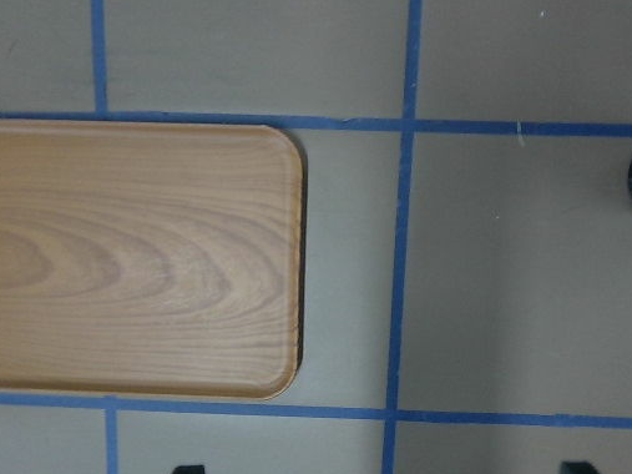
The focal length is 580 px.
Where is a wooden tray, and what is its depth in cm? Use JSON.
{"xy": [115, 256], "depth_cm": 47.5}
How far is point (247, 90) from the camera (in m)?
0.451
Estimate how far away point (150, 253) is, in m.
0.474
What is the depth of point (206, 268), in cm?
47.5
